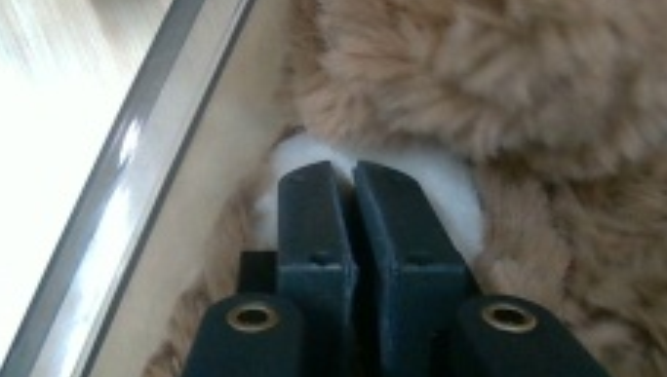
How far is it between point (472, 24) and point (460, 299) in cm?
4.8

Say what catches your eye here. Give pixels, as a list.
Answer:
- brown plush toy [539, 16]

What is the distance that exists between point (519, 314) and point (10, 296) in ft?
0.589

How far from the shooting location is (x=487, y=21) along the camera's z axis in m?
0.104

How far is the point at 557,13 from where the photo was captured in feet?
0.374

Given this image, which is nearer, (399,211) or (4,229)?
(399,211)

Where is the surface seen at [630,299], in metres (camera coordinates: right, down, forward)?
(0.045, 0.017, 0.100)

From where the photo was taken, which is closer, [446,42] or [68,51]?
[446,42]

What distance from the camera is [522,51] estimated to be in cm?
9.9

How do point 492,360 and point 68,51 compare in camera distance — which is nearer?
point 492,360

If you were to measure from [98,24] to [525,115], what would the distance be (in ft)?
0.566

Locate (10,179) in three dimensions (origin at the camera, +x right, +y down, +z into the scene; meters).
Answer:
(-0.111, -0.003, 0.209)

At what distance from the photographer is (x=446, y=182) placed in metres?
0.113

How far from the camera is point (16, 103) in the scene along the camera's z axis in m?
0.215

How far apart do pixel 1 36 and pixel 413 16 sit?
179 mm

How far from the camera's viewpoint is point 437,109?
106 mm

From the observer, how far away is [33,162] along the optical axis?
211 millimetres

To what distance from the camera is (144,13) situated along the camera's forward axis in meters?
0.222
